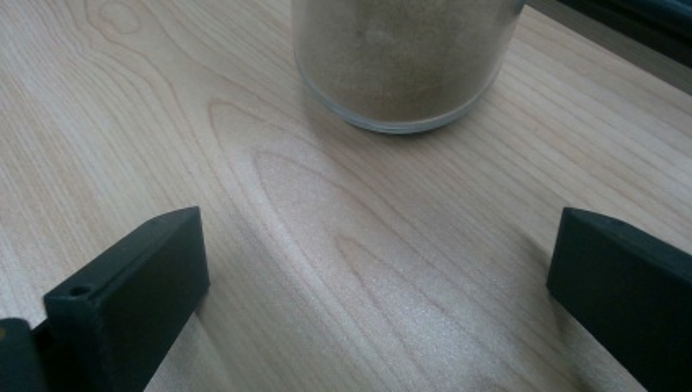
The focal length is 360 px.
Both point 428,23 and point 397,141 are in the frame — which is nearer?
point 428,23

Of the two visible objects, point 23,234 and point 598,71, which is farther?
point 598,71

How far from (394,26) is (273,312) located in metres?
0.076

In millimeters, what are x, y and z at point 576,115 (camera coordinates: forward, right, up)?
(120, 79, 28)

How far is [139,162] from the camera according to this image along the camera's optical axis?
0.375 feet

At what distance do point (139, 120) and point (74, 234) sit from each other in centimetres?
4.3

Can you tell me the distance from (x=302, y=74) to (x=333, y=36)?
2.7cm

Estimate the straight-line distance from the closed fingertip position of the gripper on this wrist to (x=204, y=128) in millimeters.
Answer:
65

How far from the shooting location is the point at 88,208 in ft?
0.351

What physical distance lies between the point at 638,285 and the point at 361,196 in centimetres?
6.7

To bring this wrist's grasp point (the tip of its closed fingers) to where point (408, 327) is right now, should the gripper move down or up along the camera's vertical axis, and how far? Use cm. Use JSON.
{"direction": "down", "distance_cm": 2.5}

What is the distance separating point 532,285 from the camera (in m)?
0.094

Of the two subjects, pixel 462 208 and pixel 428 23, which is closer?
pixel 428 23

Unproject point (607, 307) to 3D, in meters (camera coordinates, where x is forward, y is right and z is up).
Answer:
(0.068, 0.051, -0.021)

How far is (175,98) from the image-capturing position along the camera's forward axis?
126 millimetres

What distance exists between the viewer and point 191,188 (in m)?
0.109

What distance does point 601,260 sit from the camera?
69mm

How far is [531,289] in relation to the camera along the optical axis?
3.69 inches

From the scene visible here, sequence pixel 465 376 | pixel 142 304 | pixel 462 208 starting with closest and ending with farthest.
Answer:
pixel 142 304 < pixel 465 376 < pixel 462 208

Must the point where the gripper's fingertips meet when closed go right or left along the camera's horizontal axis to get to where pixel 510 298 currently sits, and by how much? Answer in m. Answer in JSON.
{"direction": "right", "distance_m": 0.034}

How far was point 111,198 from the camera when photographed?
4.27 inches

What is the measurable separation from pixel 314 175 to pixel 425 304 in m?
0.050

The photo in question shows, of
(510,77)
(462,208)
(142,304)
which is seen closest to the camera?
(142,304)

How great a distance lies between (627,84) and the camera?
0.125m

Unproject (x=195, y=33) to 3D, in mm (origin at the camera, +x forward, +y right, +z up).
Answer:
(142, -60, 66)

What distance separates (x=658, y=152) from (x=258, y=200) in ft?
0.418

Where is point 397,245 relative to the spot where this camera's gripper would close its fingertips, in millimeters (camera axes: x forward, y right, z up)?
(-12, 6, -5)
